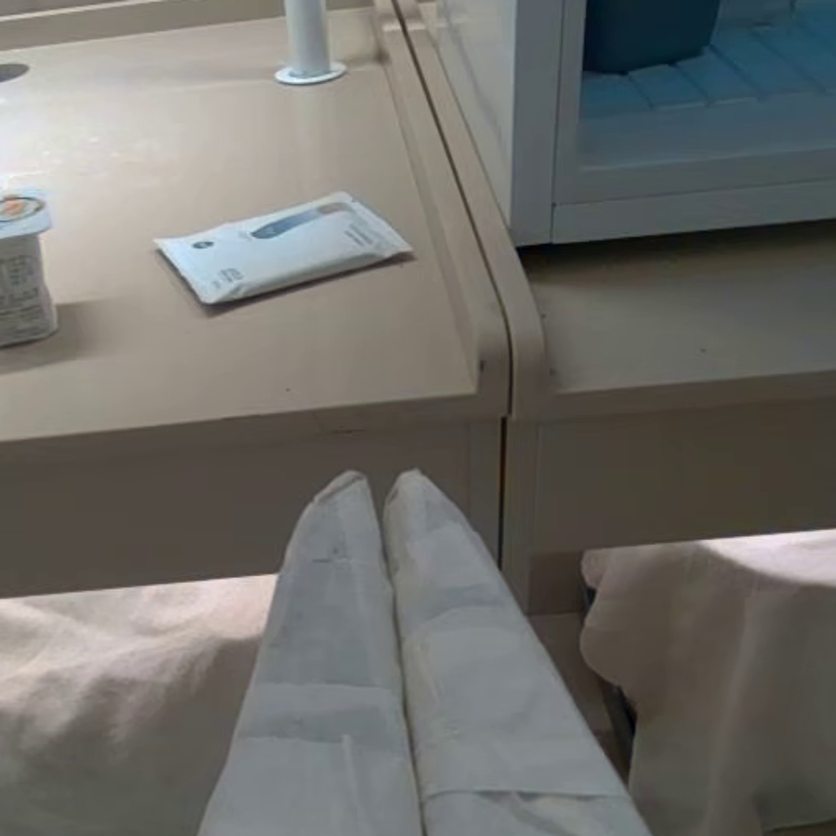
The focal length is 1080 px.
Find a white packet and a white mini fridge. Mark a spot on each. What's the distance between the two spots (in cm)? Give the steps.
White packet: at (320, 239), depth ≈ 61.2 cm
White mini fridge: at (802, 91), depth ≈ 57.2 cm
Offset across the image ≈ 26.6 cm
Depth offset = 61.2 - 57.2 = 4.0 cm
Distance = √(offset across the image² + depth offset²) = √(26.6² + 4.0²) = 26.9 cm
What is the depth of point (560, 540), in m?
0.56
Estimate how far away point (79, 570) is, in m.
0.55
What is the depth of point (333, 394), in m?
0.50
